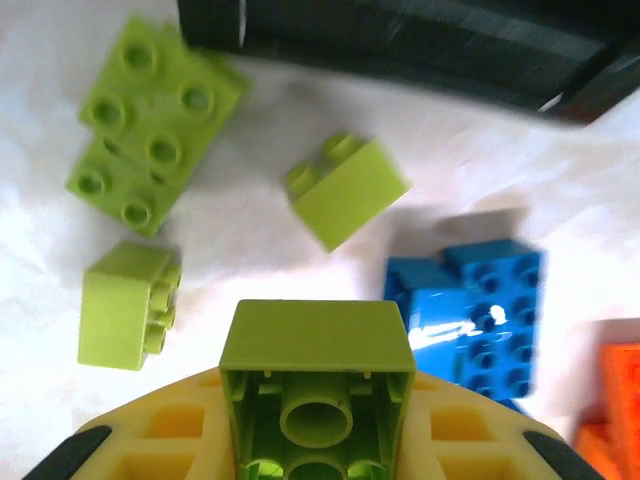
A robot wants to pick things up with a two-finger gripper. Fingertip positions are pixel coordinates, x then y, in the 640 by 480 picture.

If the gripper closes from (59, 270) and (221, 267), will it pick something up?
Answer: Yes

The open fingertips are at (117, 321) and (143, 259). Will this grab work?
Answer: No

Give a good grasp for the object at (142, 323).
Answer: [[74, 282], [209, 304]]

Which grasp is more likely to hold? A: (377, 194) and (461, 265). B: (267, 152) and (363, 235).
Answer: B

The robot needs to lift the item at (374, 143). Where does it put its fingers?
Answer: [[291, 125], [371, 229]]

